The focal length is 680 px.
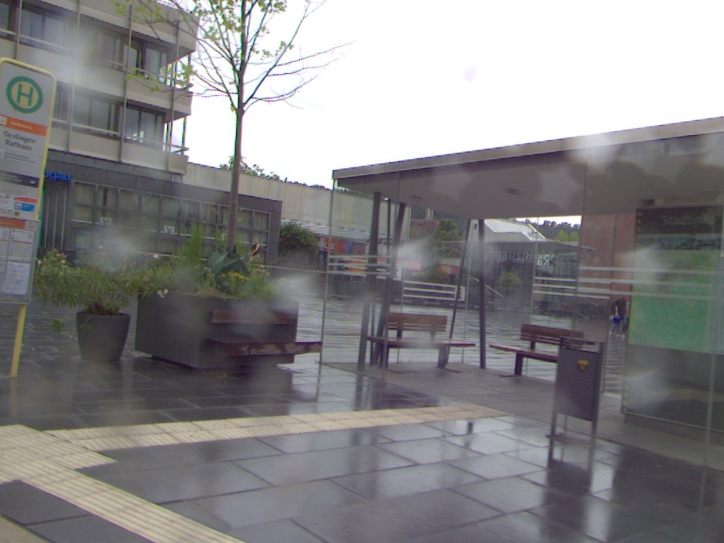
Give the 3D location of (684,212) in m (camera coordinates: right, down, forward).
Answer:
(3.47, -0.62, 6.97)

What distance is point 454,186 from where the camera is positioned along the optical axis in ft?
29.0

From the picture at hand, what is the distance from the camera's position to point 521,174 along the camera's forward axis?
7.73m

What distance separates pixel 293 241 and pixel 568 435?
38869mm

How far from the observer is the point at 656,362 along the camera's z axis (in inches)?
279

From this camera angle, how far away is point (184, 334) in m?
8.77

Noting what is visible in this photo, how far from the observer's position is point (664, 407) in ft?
22.8

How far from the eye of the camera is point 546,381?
1046 centimetres

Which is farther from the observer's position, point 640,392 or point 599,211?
point 599,211

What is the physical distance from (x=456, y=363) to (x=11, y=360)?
6780 millimetres

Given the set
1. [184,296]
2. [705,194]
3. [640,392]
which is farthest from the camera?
[184,296]

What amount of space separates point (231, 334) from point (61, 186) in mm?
27804

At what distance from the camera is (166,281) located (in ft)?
30.2

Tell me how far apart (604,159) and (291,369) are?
5.04 meters

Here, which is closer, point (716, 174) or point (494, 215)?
point (716, 174)

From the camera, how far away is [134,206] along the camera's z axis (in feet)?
116

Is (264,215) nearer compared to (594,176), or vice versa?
(594,176)

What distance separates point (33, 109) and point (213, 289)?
273cm

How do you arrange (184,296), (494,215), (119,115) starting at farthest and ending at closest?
1. (119,115)
2. (494,215)
3. (184,296)

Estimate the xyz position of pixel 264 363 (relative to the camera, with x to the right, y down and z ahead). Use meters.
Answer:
(-1.25, 1.18, 9.18)

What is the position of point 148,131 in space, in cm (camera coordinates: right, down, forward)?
(-1182, -755, 4104)

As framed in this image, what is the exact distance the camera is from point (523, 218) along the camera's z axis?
9.27 metres

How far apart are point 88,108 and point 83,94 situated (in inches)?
143
